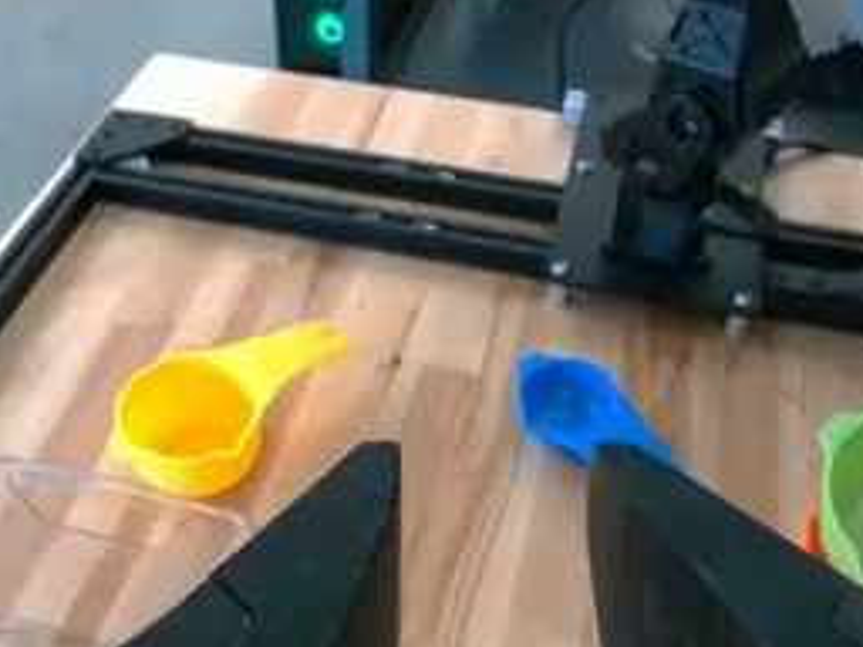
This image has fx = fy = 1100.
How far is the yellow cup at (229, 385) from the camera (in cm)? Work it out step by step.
Physical size ≈ 11.1 cm
Opposite edges: (139, 476), (287, 329)
Size in the image = √((287 - 139)² + (476 - 329)²) = 209 px
Distance from the camera = focal length × physical size / size in the image = 1100 × 11.1 / 209 = 58.4 cm
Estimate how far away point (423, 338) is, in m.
0.64
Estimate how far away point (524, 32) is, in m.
2.39
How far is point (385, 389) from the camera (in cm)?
61.3
